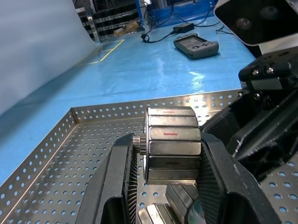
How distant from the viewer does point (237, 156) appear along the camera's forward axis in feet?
0.330

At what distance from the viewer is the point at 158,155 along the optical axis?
0.085m

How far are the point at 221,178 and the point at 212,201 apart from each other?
11 mm

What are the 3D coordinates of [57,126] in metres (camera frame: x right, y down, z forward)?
(-0.172, 0.028, 0.380)

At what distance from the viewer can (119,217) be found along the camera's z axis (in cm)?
6.4

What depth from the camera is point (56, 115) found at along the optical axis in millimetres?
503

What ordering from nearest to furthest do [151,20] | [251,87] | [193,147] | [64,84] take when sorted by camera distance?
[193,147]
[251,87]
[64,84]
[151,20]

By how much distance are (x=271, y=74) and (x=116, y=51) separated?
2.833ft

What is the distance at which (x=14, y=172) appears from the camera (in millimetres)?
280

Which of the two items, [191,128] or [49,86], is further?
[49,86]

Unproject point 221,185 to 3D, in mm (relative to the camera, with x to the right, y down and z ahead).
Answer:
(23, 24, 65)

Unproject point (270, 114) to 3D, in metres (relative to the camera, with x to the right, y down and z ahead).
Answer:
(0.067, 0.002, 0.113)

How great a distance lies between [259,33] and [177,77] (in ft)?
1.335

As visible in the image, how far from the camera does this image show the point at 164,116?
0.312 ft

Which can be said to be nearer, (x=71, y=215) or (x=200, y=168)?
(x=200, y=168)

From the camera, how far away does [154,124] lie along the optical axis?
0.091 metres

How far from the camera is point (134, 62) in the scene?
2.367 feet

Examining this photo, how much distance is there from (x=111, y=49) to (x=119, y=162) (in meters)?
0.977

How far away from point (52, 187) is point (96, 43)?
107.9 cm

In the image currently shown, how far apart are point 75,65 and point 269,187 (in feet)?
2.794

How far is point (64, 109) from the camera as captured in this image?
524mm

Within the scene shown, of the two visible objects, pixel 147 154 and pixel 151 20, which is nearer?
pixel 147 154

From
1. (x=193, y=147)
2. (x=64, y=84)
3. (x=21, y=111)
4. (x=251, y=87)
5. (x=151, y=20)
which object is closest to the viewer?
(x=193, y=147)
